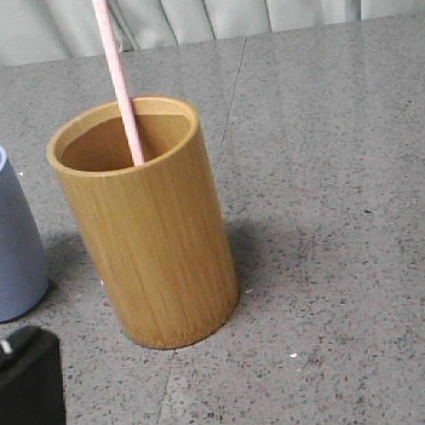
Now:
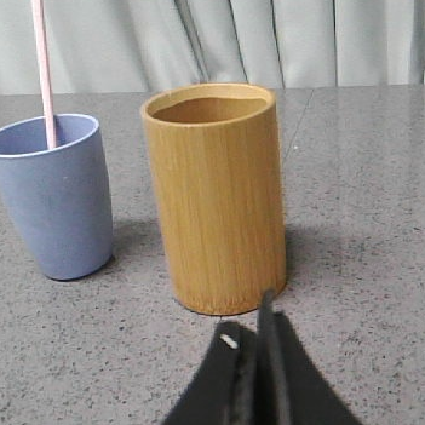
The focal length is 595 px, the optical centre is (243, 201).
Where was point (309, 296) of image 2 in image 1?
[263, 310]
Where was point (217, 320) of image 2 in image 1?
[170, 354]
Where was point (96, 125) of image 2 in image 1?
[3, 156]
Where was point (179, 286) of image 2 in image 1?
[126, 324]
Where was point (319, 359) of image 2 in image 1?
[280, 390]
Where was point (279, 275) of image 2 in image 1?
[229, 296]
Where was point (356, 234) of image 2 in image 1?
[306, 225]
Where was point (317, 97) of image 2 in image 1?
[251, 48]
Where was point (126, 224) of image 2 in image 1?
[62, 240]
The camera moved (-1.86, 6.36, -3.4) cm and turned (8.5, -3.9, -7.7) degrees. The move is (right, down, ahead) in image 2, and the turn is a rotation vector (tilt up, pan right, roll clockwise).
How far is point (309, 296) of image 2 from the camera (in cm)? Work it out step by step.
In image 1: (263, 310)
Lens distortion: small
With the camera's turn undone = (263, 310) rotated by (-8.5, 3.9, 7.7) degrees = (284, 409)
Parallax in y = 409 − 296 = 113 px
Pixels from centre = 409 − 201 = 208 px
Depth = (focal length × move down − pixels from centre × move ahead) ÷ parallax = (595 × 6.36 − 208 × (-3.4)) ÷ 113 = (3784.2 − (-707.2)) ÷ 113 = 4491.4 ÷ 113 = 39.7 cm
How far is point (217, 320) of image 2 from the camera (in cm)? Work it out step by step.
In image 1: (170, 354)
Lens distortion: small
With the camera's turn undone = (170, 354) rotated by (-8.5, 3.9, 7.7) degrees = (181, 442)
Parallax in y = 442 − 320 = 122 px
Pixels from centre = 442 − 201 = 241 px
Depth = (focal length × move down − pixels from centre × move ahead) ÷ parallax = (595 × 6.36 − 241 × (-3.4)) ÷ 122 = (3784.2 − (-819.4)) ÷ 122 = 4603.6 ÷ 122 = 37.7 cm
